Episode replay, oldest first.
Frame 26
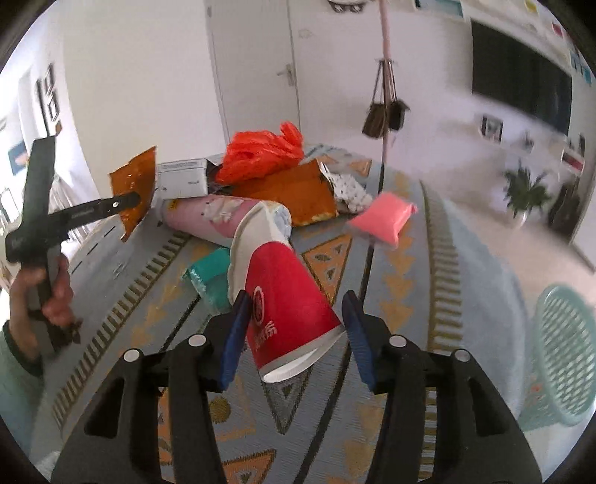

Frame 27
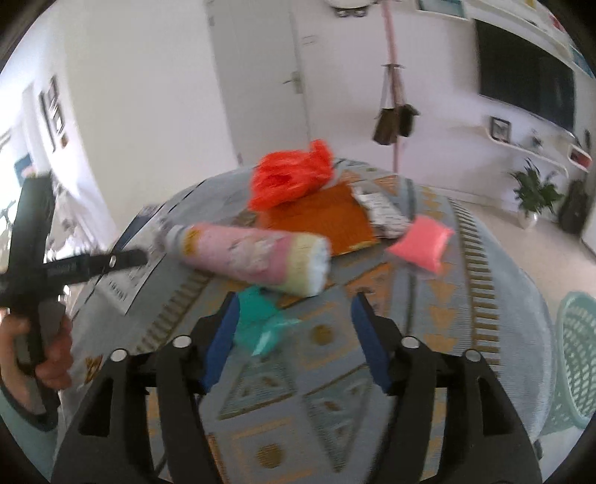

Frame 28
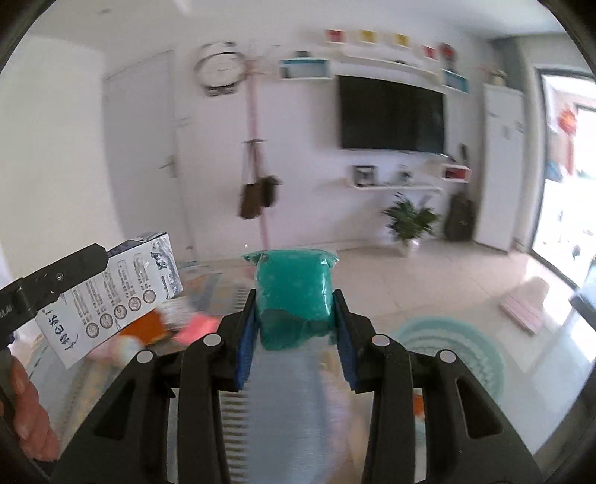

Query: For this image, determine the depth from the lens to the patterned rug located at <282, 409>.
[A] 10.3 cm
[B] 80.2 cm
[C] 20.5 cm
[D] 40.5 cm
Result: C
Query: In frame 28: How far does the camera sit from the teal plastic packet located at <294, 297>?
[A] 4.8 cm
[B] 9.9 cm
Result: B
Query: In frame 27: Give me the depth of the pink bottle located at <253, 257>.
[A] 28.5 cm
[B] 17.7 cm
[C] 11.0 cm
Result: B
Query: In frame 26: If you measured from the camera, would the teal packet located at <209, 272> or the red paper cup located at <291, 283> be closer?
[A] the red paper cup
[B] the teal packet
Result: A
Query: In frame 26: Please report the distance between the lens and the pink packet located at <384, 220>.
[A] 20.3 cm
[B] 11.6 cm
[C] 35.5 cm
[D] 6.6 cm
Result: A
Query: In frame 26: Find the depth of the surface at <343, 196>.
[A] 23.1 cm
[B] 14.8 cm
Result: A
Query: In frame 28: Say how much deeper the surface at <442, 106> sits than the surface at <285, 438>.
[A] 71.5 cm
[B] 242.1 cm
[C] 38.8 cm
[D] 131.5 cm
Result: D
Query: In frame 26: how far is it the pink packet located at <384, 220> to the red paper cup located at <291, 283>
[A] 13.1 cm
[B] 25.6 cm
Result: A
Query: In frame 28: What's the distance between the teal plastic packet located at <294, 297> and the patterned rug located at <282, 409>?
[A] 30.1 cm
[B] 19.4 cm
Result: B
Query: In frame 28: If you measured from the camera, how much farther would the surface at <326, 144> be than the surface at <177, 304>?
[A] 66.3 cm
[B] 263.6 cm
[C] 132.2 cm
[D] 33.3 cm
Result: C
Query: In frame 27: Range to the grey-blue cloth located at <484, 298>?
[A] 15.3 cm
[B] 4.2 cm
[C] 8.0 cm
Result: A
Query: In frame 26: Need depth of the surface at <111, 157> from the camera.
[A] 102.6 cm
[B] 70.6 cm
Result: A
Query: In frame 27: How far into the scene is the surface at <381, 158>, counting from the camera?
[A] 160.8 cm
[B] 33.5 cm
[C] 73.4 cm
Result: A
